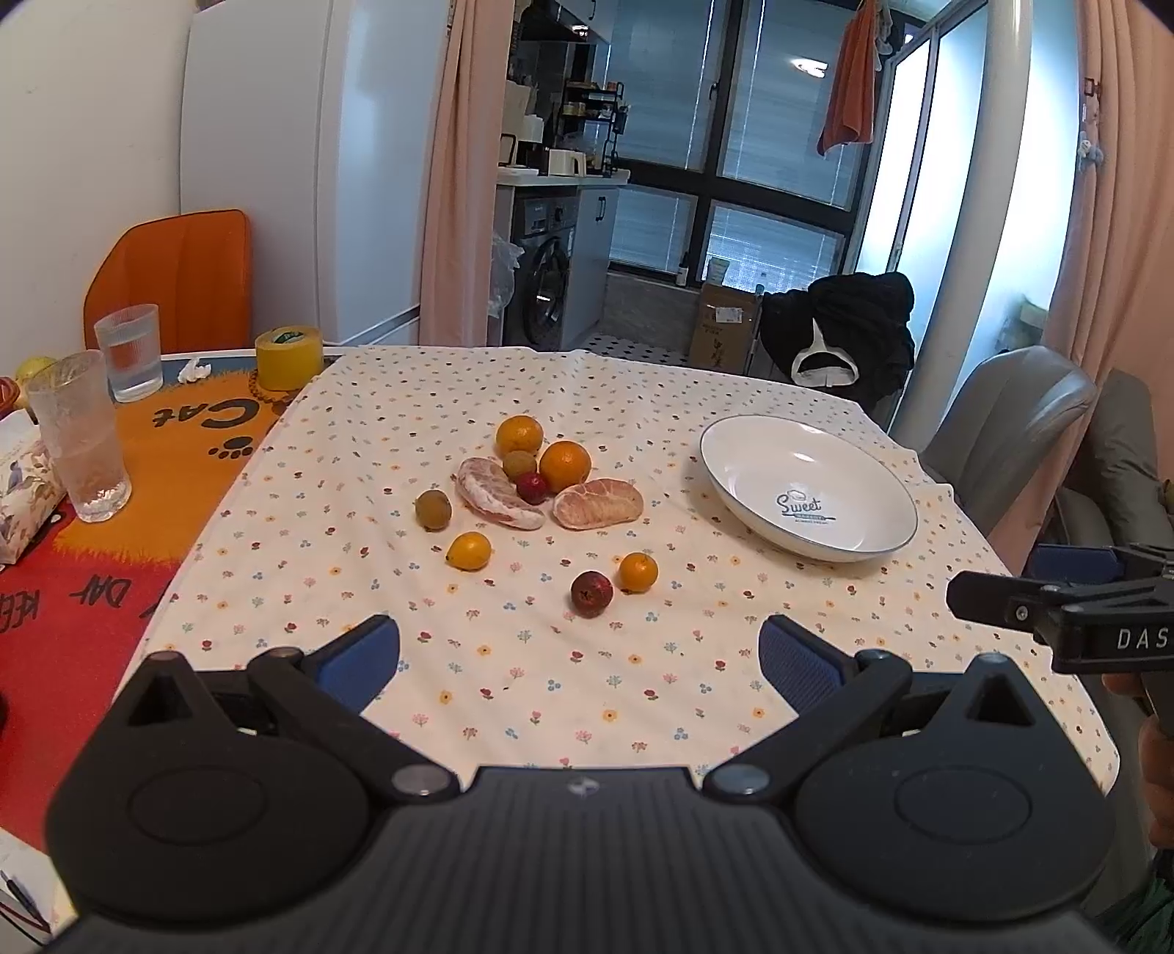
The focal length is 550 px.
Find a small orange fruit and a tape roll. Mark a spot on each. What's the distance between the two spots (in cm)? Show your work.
Small orange fruit: at (564, 465), depth: about 41.2 cm
Tape roll: at (287, 352), depth: about 50.7 cm
Gap across the image: about 32.5 cm
Depth gap = 50.7 - 41.2 = 9.5 cm
Straight-line distance = sqrt(gap across the image^2 + depth gap^2) = sqrt(32.5^2 + 9.5^2) = 33.9 cm
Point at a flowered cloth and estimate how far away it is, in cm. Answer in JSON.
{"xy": [315, 541], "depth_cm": 34.2}
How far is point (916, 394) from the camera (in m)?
1.30
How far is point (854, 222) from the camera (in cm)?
234.0
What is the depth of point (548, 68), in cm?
227.6
